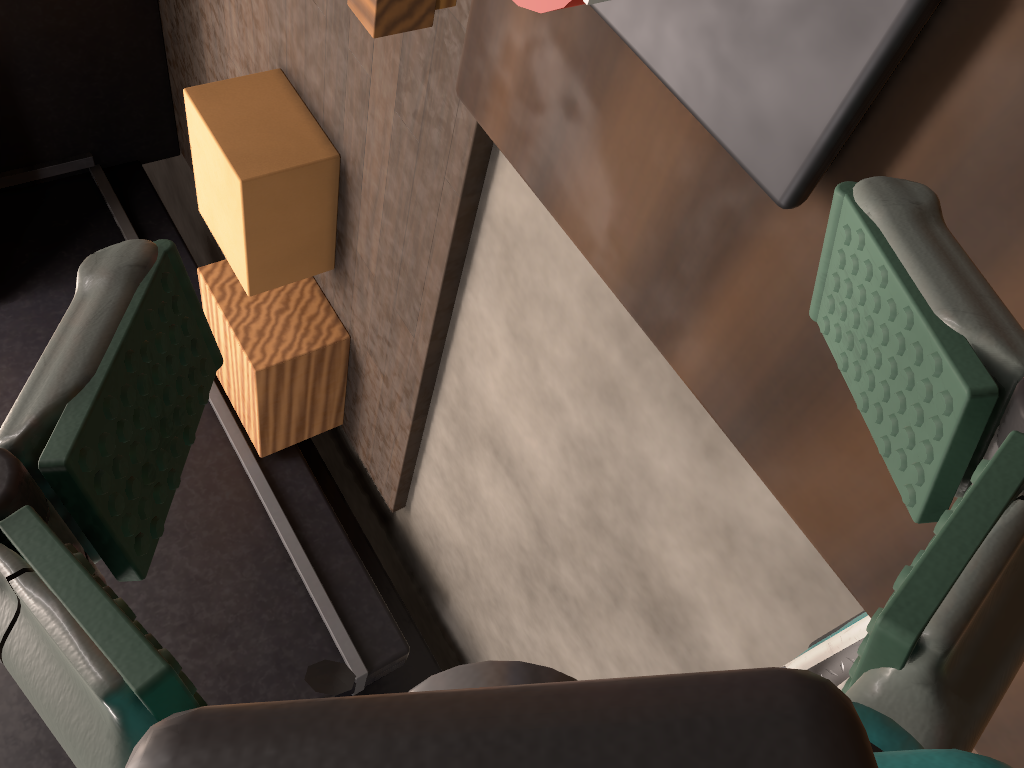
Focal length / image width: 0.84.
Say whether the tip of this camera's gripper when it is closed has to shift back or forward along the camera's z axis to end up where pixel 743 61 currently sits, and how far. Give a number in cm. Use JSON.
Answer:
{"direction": "forward", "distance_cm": 4.5}

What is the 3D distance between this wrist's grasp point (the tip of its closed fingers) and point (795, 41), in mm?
82

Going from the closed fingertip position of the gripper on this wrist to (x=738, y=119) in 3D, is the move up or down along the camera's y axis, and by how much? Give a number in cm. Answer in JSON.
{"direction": "up", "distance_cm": 4.0}

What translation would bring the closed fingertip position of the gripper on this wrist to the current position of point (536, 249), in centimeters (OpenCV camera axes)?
(5.4, -27.4, 174.3)

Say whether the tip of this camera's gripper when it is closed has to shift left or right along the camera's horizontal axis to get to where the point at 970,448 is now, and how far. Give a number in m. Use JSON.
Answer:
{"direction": "right", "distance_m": 0.054}

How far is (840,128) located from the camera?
169 millimetres

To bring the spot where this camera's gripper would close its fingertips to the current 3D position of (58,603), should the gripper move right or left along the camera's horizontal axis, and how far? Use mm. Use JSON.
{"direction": "left", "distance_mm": 43}

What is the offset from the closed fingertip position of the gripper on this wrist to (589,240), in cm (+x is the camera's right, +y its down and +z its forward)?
(2.5, -2.8, 13.6)

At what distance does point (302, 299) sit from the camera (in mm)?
3012

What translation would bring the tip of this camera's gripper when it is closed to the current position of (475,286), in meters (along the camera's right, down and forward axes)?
(-0.091, -0.229, 2.051)

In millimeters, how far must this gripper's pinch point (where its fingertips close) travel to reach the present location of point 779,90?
80

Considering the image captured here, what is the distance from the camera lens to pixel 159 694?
3.05 inches

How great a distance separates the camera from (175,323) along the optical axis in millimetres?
127

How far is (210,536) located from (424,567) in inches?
32.66

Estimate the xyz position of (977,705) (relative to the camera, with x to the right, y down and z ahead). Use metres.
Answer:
(0.042, 0.029, 0.078)

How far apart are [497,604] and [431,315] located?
109.9 cm

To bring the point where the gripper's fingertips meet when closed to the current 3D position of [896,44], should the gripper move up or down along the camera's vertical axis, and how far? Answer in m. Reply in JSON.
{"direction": "up", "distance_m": 0.043}

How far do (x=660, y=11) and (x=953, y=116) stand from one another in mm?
69

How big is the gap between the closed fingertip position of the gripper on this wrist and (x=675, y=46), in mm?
92

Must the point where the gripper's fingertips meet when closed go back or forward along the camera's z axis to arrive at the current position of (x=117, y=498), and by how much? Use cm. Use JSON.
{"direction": "back", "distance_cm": 2.9}
